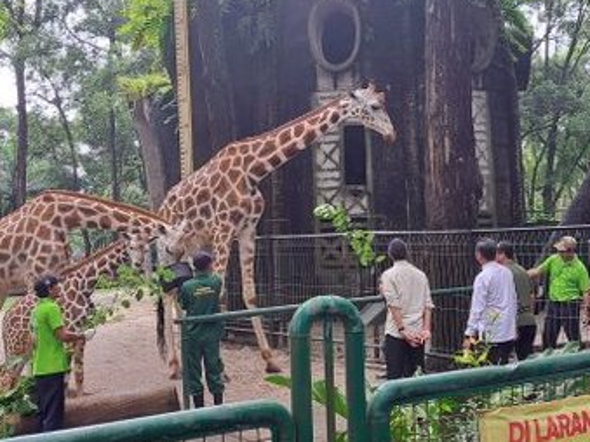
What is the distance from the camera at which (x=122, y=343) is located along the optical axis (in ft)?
48.9

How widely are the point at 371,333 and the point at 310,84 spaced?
7.57 meters

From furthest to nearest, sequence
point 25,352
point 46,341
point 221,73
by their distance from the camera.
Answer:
point 221,73 > point 25,352 > point 46,341

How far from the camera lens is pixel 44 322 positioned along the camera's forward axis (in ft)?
24.3

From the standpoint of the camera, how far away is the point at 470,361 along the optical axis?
237 inches

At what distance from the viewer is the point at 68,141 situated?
129ft

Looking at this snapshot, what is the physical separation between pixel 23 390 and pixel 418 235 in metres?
5.13

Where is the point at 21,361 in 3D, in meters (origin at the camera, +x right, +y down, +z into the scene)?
(-2.66, 1.36, 8.30)

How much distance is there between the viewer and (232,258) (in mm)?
14914

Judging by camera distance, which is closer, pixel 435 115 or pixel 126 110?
pixel 435 115

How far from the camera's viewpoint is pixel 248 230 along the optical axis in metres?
11.3

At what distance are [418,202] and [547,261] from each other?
7.81 m

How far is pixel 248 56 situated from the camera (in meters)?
17.5

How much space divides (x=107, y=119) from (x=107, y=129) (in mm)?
682

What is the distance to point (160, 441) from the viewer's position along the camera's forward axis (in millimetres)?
2048

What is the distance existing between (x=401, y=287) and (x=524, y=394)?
454cm

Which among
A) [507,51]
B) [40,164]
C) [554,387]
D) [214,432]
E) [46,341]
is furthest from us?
[40,164]

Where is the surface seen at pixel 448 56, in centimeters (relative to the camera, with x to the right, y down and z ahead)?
(200, -215, 1105)

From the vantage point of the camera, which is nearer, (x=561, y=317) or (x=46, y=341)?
(x=46, y=341)

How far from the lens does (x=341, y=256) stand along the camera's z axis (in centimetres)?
1398

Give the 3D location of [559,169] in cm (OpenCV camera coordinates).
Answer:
(1088, -211, 3479)

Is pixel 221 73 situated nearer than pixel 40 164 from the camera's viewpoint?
Yes

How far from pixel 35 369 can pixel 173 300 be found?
9.53ft
